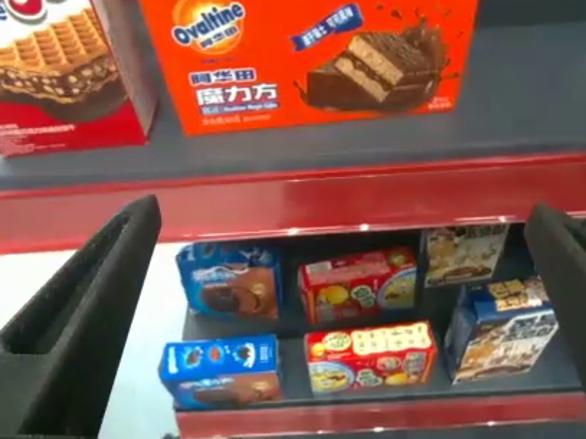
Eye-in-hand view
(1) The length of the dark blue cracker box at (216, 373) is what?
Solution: 12.9 centimetres
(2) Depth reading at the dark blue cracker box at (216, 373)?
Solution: 50.4 centimetres
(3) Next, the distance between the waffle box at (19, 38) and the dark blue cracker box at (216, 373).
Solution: 36.8 centimetres
